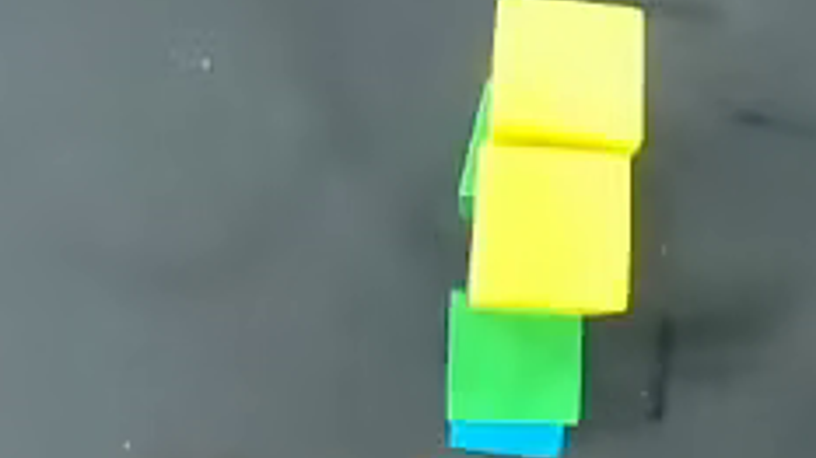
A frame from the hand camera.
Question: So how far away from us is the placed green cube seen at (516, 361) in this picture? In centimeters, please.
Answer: The camera is 16.6 cm from the placed green cube seen at (516, 361).

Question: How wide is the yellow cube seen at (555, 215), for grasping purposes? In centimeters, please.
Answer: The yellow cube seen at (555, 215): about 2.9 cm.

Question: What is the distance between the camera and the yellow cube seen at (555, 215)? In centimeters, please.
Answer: Roughly 13.7 cm.

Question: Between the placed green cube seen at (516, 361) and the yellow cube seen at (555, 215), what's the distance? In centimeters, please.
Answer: They're about 4.1 cm apart.

